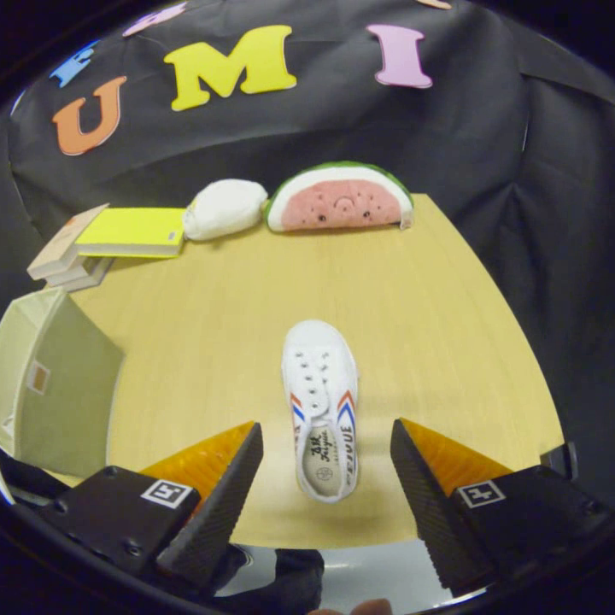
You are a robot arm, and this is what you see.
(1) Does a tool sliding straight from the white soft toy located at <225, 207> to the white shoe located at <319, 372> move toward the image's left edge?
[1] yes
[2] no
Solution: 2
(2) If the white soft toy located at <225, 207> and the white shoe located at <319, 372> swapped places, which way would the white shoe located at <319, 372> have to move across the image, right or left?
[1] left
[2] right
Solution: 1
